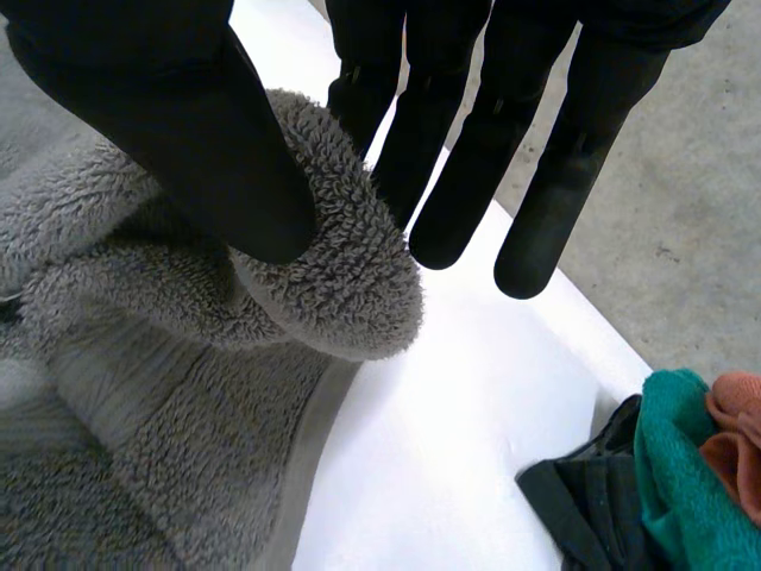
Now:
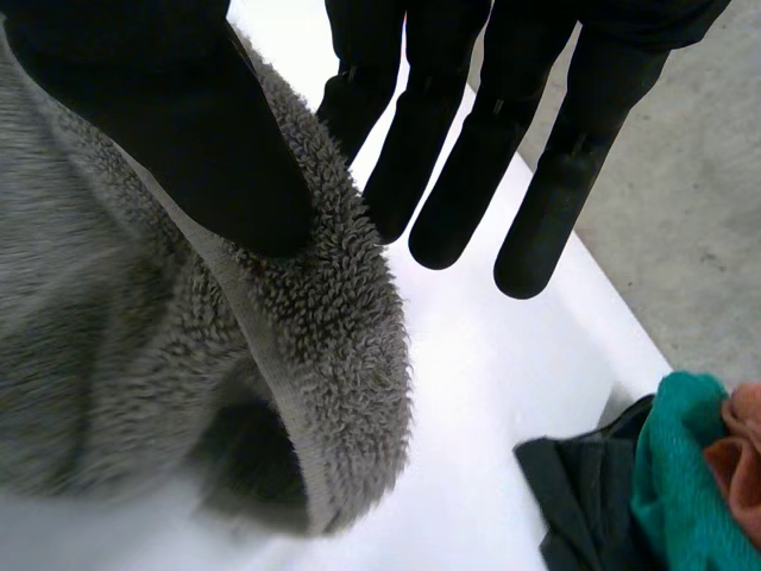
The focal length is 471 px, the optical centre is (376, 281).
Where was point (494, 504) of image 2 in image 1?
[506, 544]
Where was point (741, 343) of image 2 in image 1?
[706, 329]
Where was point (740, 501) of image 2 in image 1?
[751, 501]
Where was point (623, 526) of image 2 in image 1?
[640, 544]
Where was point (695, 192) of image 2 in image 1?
[641, 190]
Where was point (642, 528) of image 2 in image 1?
[659, 545]
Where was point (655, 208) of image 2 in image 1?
[607, 210]
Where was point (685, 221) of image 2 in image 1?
[636, 220]
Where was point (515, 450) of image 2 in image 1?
[517, 478]
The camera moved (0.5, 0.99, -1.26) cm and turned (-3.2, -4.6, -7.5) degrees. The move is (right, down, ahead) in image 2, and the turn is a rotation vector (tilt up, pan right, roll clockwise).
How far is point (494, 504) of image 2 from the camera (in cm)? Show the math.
Same point in image 1: (506, 544)
Lens distortion: small
With the camera's turn undone = (506, 544) rotated by (3.2, 4.6, 7.5) degrees = (509, 533)
Disparity in y = 533 - 504 = 29 px
Pixels from centre = 533 - 281 = 252 px
Depth = (focal length × move down - pixels from centre × move ahead) / disparity = (471 × 0.99 - 252 × (-1.26)) / 29 = (466.29 - (-317.52)) / 29 = 783.81 / 29 = 27.0 cm
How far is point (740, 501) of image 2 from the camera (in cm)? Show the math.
Same point in image 1: (751, 501)
Lens distortion: small
With the camera's turn undone = (751, 501) rotated by (3.2, 4.6, 7.5) degrees = (772, 534)
Disparity in y = 534 - 501 = 33 px
Pixels from centre = 534 - 281 = 253 px
Depth = (focal length × move down - pixels from centre × move ahead) / disparity = (471 × 0.99 - 253 × (-1.26)) / 33 = (466.29 - (-318.78)) / 33 = 785.07 / 33 = 23.8 cm
